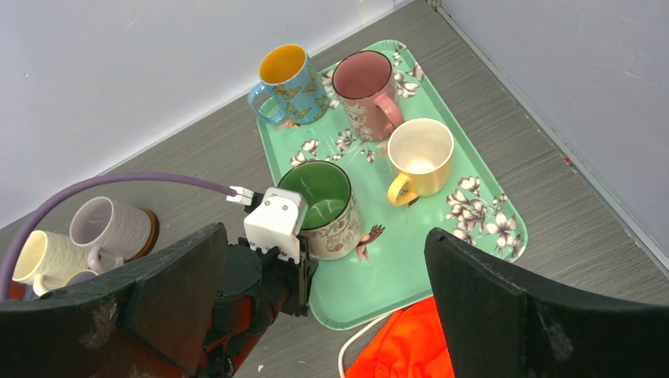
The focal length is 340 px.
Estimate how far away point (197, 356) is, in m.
0.120
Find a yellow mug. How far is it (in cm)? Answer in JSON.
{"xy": [421, 143], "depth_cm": 47.3}
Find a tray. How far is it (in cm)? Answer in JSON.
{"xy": [360, 290], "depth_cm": 48.3}
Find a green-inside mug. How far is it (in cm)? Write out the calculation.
Position in the image: (316, 179)
Opposite edges: (304, 163), (347, 254)
Size in pixels = sqrt((347 - 304)^2 + (254 - 163)^2) = 101 px
Physical size: about 14.1 cm
Depth = focal length * physical size / size in pixels = 340 * 14.1 / 101 = 47.5 cm
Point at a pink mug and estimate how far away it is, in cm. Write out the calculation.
Position in the image: (363, 80)
Opposite edges: (357, 53), (377, 139)
Size in pixels = sqrt((377 - 357)^2 + (139 - 53)^2) = 88 px
Physical size: about 13.4 cm
Depth = focal length * physical size / size in pixels = 340 * 13.4 / 88 = 51.8 cm
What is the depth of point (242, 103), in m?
0.707
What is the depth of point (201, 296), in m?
0.122
